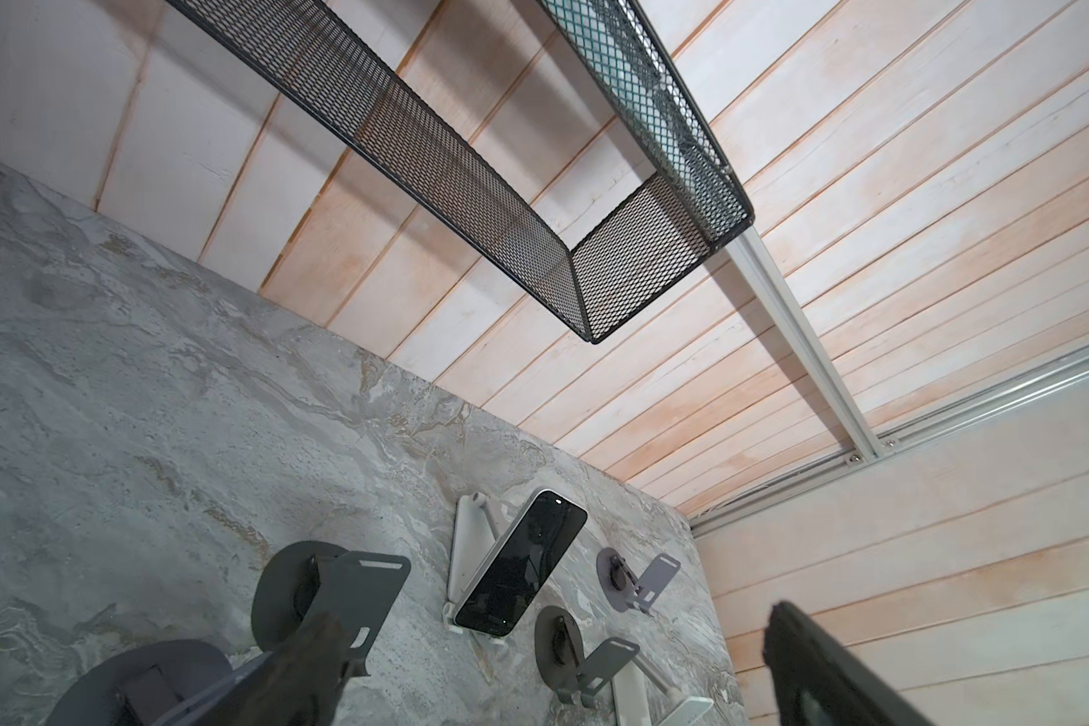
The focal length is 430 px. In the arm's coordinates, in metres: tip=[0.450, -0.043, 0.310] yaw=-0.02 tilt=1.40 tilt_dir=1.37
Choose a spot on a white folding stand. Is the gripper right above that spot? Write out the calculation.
White folding stand: pixel (465, 552)
Where the gripper would land: below the image
Gap right in the image ≈ 0.165 m
Gap up in the image ≈ 0.199 m
Image right, in the arm's axes = (cos(yaw), sin(yaw)) = (cos(-0.02), sin(-0.02)) = (1.000, -0.020)
Image up, in the arm's axes = (-sin(yaw), cos(yaw)) = (0.020, 1.000)
Move = gap right * image right + gap up * image up = 0.165 * (1.000, -0.020) + 0.199 * (0.020, 1.000) = (0.169, 0.196) m
New position = tip + move = (0.450, -0.043) + (0.169, 0.196) = (0.619, 0.153) m
Length of the move = sqrt(0.169^2 + 0.196^2) = 0.259 m
Lined up (within 0.02 m)? 0.259 >= 0.02, so no
